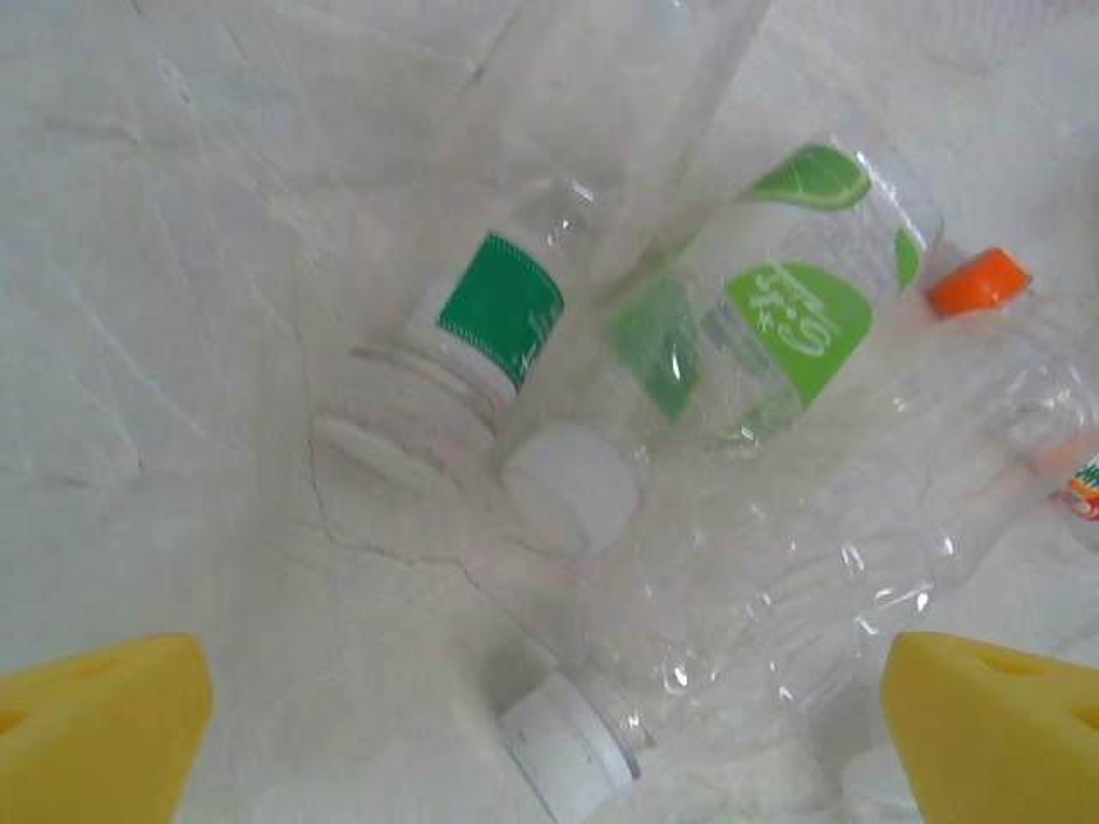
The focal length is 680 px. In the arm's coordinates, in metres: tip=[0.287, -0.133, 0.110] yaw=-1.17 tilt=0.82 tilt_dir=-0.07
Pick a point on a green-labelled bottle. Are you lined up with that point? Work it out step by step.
Green-labelled bottle: at (773, 292)
Going straight down, the gripper lands at: (385, 632)
Offset right in the picture ≈ 0.082 m
Offset up in the picture ≈ 0.085 m
Picture right, in the arm's axes = (cos(yaw), sin(yaw)) = (cos(-1.17), sin(-1.17)) = (0.390, -0.921)
Picture up, in the arm's axes = (-sin(yaw), cos(yaw)) = (0.921, 0.390)
Move = offset right × picture right + offset up × picture up = 0.082 × (0.390, -0.921) + 0.085 × (0.921, 0.390) = (0.110, -0.042) m
New position = tip + move = (0.287, -0.133) + (0.110, -0.042) = (0.397, -0.175) m
Distance to move = √(0.110² + (-0.042)²) = 0.118 m
Lined up (within 0.02 m)? 0.118 ≥ 0.02, so no
